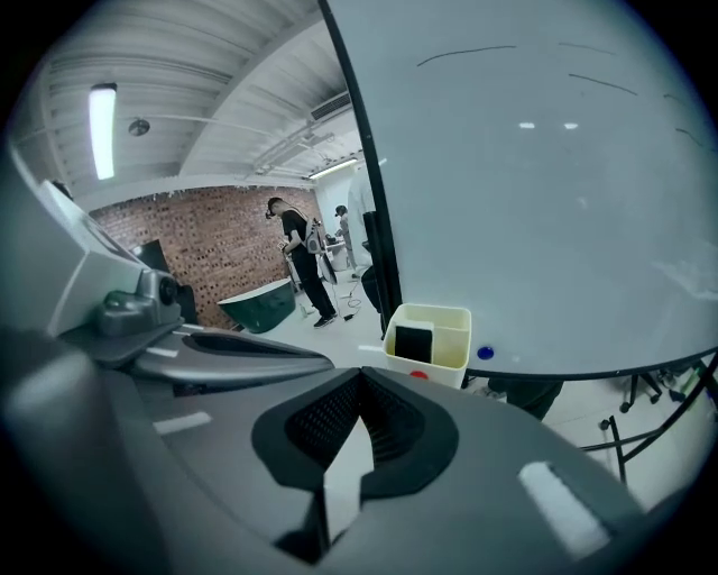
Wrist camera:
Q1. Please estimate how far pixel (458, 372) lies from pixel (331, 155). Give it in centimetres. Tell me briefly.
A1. Pixel (458, 372) and pixel (331, 155) sit about 439 cm from each other.

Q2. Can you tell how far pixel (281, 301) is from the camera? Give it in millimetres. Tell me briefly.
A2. Pixel (281, 301) sits 2916 mm from the camera.

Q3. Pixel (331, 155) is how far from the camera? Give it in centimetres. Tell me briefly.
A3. Pixel (331, 155) is at a depth of 326 cm.

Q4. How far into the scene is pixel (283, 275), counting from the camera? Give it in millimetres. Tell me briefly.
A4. Pixel (283, 275) is at a depth of 3932 mm.

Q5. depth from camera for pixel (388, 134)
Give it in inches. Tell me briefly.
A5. Pixel (388, 134) sits 8 in from the camera.

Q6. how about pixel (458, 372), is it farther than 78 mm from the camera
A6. yes

